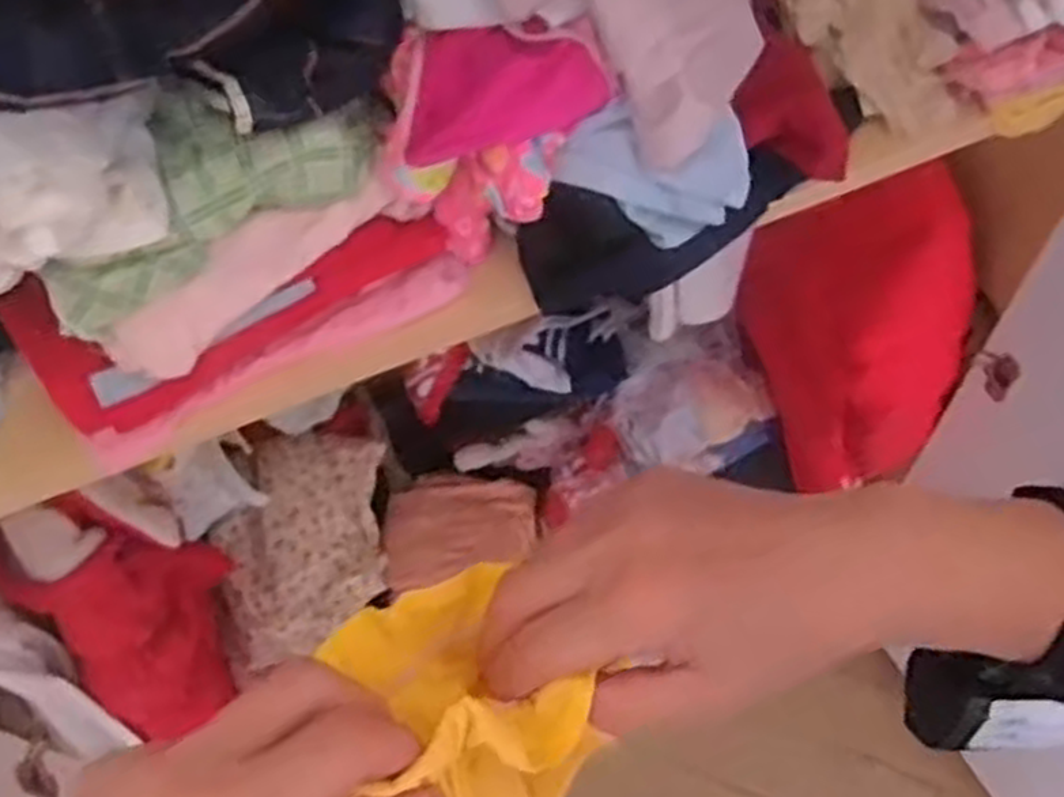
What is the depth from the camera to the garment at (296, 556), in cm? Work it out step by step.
Opposite edges: (296, 435), (296, 655)
Physical size across the view ≈ 26.2 cm
Size in pixels = 655 − 435 = 220 px
Focal length ≈ 990 px
Depth = focal length × physical size ÷ size in pixels = 990 × 26.2 ÷ 220 = 117.9 cm
